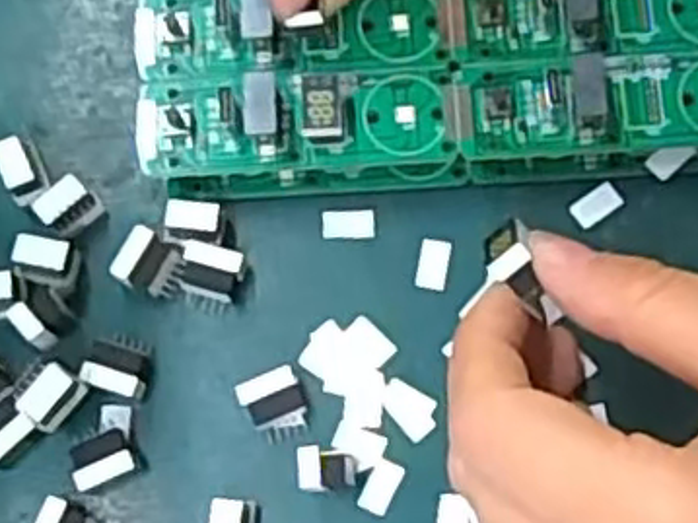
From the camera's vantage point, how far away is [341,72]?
26.2 centimetres

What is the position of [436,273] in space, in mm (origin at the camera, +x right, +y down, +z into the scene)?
(20, 3, 267)

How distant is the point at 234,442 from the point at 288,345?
2.5 centimetres

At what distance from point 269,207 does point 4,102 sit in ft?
0.221

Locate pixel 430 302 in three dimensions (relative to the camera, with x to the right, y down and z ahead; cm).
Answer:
(1.8, 0.9, 26.5)

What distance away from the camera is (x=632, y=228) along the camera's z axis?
0.874 feet

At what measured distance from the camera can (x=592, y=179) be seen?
0.269 m

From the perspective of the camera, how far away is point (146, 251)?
26.5 cm

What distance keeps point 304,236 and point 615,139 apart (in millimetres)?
73

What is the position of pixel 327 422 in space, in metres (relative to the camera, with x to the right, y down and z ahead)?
(-0.005, 0.035, 0.258)

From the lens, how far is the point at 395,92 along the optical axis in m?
0.261

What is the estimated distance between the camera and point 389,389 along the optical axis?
0.259 meters

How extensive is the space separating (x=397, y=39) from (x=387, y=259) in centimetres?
4.9

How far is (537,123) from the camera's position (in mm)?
257

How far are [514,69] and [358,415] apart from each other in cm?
8.3

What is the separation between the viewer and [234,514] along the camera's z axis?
244 millimetres

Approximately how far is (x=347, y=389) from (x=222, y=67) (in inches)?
2.99

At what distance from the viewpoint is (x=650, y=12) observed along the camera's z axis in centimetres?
26.2
